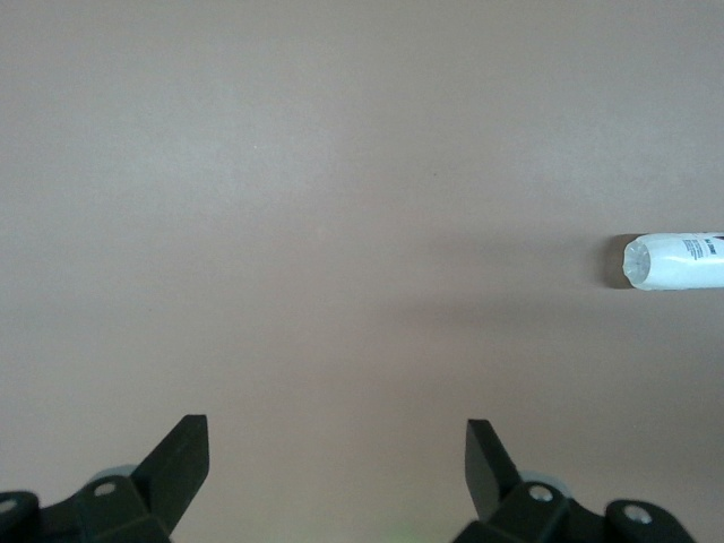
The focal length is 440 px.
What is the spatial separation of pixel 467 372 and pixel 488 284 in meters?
0.131

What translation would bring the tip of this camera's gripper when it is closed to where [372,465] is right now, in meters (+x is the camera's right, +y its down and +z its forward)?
(0.021, 0.221, 0.489)

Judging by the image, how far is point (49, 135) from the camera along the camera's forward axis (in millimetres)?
569

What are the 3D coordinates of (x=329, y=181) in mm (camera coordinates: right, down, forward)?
(-47, -126, 583)

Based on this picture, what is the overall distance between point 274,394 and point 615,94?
0.618 meters

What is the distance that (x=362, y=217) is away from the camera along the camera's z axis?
59.1cm

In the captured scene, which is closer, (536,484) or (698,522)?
(536,484)

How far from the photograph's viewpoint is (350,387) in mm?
633

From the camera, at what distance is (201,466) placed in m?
0.146

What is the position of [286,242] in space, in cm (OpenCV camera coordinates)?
(-10.7, -4.6, 59.6)

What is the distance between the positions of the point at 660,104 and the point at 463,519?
653mm

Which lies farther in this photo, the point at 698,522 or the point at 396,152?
the point at 698,522

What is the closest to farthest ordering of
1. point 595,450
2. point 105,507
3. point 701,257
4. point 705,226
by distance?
point 105,507
point 701,257
point 705,226
point 595,450

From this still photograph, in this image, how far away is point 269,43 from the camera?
0.552 meters

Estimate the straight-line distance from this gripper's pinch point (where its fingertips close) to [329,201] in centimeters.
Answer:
45.5

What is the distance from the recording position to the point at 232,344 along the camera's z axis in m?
0.620

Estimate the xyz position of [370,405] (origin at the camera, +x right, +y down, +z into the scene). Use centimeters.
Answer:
(0.7, 18.8, 63.8)

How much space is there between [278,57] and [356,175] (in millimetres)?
179

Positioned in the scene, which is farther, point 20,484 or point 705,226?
point 20,484

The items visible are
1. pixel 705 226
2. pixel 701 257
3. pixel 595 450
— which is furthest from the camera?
pixel 595 450

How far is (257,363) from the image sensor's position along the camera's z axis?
626 mm

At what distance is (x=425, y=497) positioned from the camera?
663mm

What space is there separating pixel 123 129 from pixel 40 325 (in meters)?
0.301

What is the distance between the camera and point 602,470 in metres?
0.659

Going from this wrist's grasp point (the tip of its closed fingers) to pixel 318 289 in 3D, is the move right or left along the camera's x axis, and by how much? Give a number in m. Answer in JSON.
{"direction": "left", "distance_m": 0.055}

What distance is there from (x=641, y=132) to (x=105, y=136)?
2.319 feet

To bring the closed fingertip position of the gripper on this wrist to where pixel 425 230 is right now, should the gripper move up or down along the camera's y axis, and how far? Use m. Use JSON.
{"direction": "up", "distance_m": 0.125}
